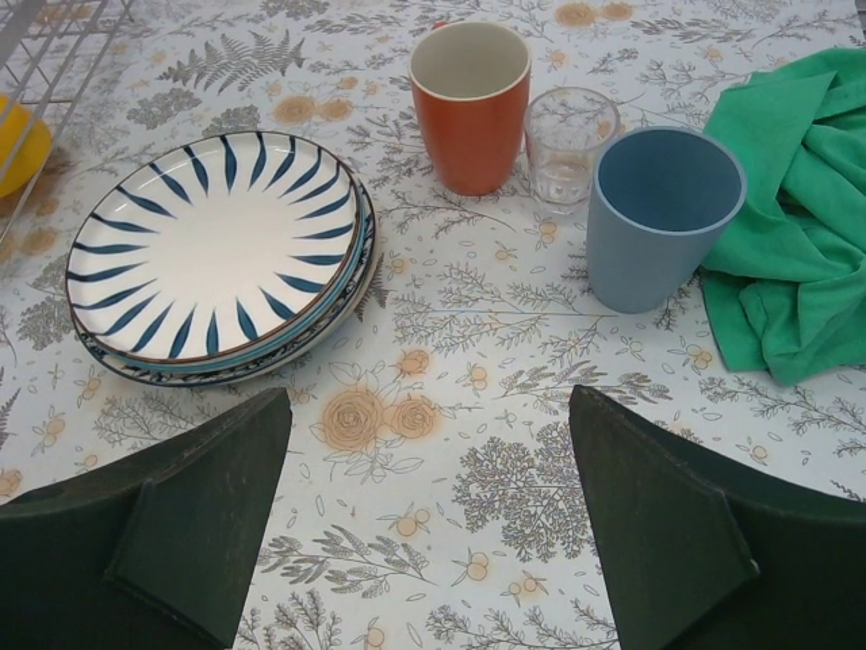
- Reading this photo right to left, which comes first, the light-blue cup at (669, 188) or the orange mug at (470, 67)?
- The light-blue cup
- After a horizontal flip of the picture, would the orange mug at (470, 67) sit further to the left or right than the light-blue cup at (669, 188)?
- Right
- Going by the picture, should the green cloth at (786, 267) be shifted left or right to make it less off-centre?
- Left
